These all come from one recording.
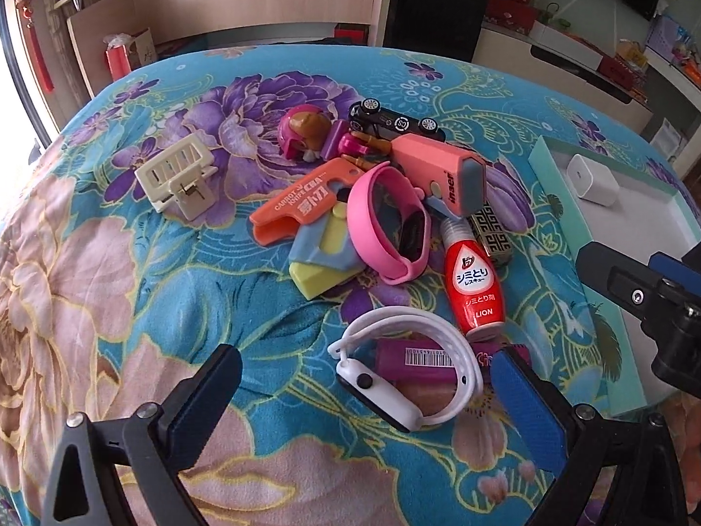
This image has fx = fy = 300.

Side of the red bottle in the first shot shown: right.
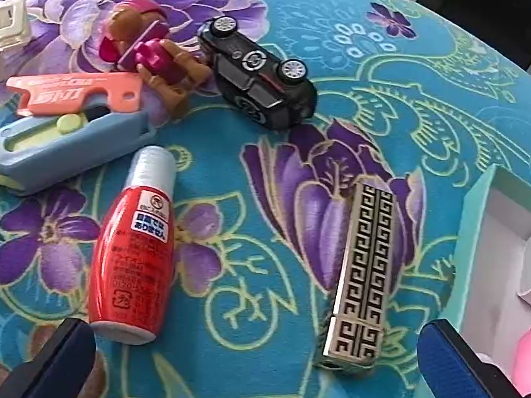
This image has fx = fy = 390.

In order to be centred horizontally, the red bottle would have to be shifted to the right.
